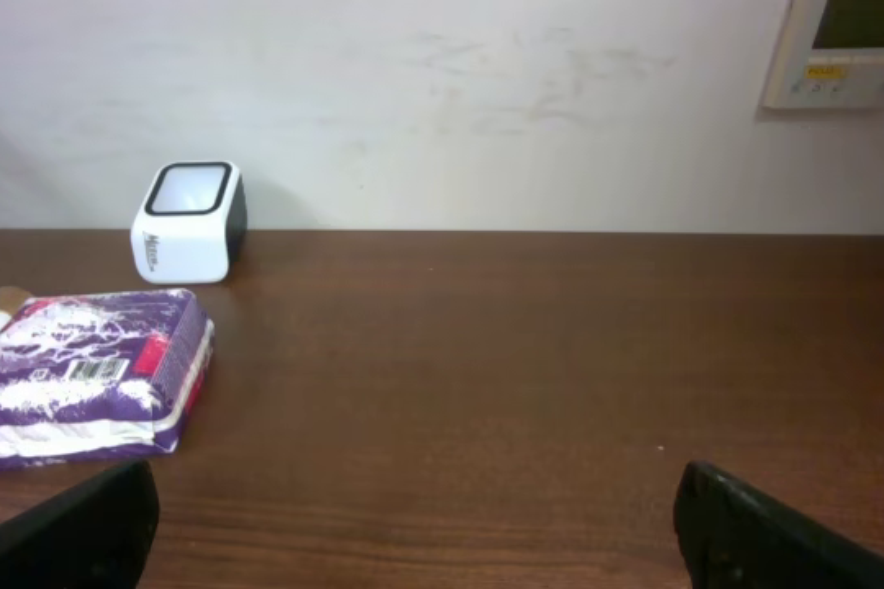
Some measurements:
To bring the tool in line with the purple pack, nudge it left.
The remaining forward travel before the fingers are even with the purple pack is 17.6 cm.
